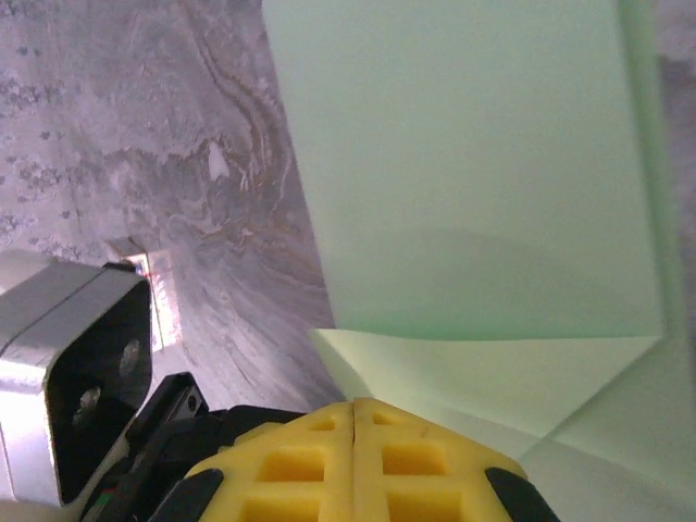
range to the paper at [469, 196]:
9.6cm.
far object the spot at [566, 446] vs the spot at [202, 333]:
The spot at [202, 333].
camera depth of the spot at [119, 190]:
36.8cm.
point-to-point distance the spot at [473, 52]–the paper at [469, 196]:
3.0cm.
